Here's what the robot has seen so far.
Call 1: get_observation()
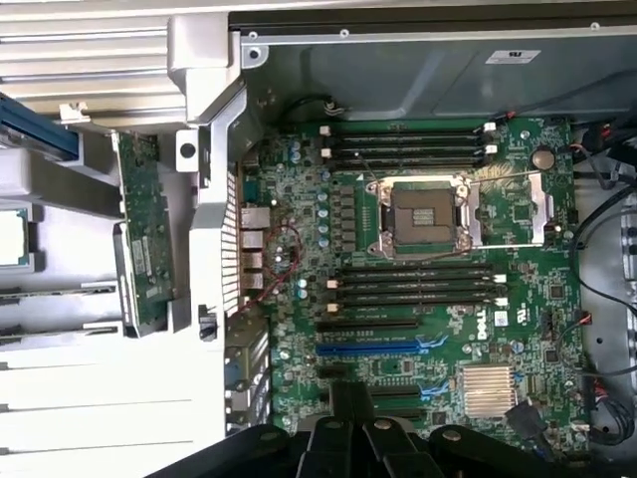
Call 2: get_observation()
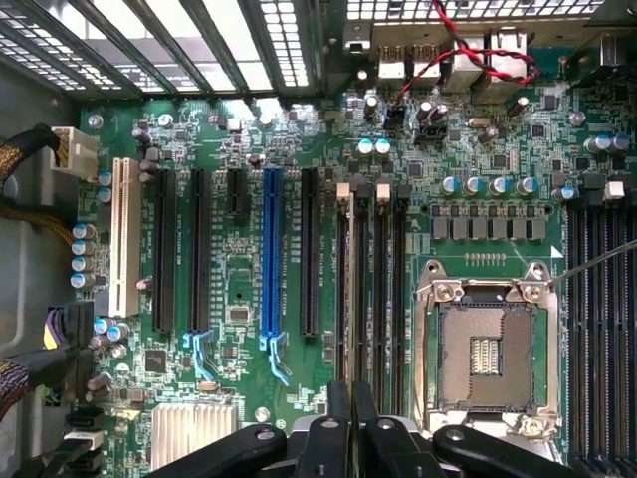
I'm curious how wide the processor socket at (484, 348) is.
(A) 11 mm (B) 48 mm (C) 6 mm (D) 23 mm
(B)
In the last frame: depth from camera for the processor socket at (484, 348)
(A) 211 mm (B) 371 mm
(A)
